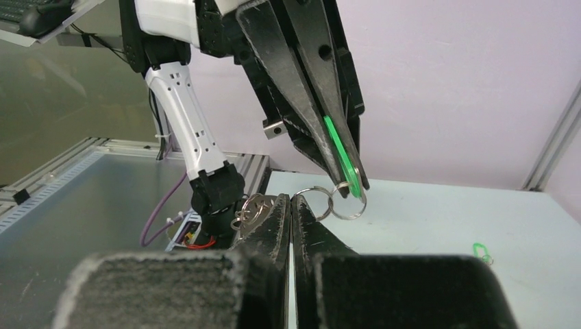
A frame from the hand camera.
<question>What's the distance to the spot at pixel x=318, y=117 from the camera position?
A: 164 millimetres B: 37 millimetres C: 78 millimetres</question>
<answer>A</answer>
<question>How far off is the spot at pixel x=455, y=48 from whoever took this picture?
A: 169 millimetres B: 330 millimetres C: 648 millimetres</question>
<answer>C</answer>
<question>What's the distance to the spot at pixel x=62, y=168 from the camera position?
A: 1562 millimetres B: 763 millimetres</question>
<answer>B</answer>
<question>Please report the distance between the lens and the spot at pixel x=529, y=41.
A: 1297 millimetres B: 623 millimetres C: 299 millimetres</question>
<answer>B</answer>
